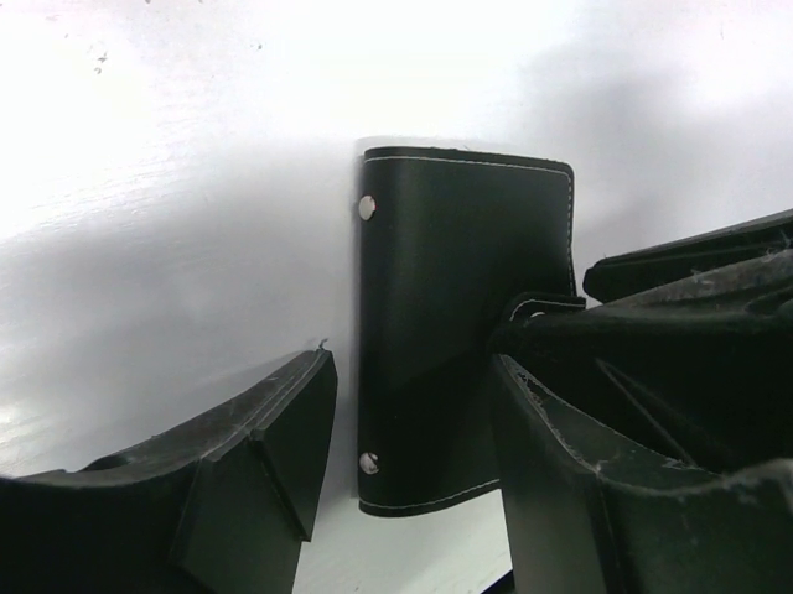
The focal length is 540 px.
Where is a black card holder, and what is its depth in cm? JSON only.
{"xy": [464, 210], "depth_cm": 15.5}
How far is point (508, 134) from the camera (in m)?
0.183
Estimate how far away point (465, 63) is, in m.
0.170
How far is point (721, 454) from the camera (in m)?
0.111
